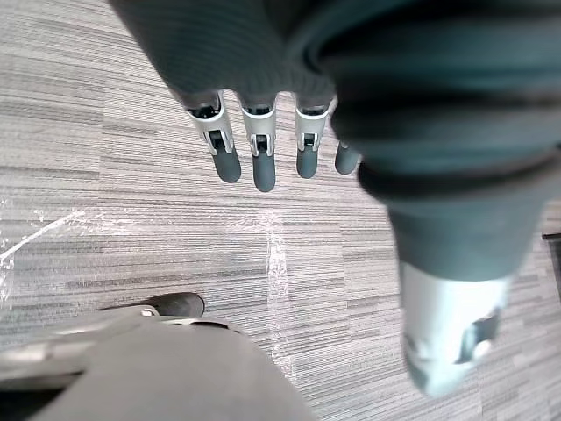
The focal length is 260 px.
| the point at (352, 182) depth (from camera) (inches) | 29.2 |
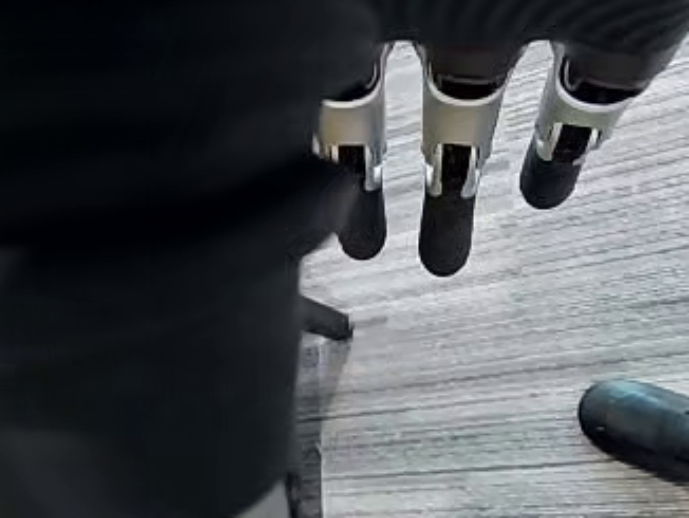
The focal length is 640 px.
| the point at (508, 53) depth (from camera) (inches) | 4.1 |
